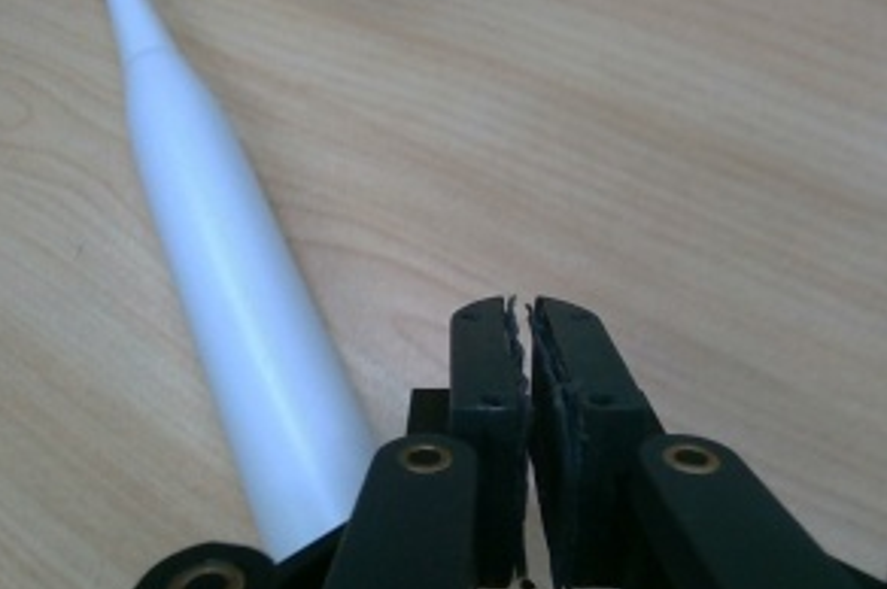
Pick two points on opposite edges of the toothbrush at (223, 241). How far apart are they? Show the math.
Actual span ≈ 2.5 cm
Edge pixels: (167, 260), (274, 224)
Span in the image = √((274 - 167)² + (260 - 224)²) = 113 px
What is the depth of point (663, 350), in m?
0.142
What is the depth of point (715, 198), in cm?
15.8
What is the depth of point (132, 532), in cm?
13.0
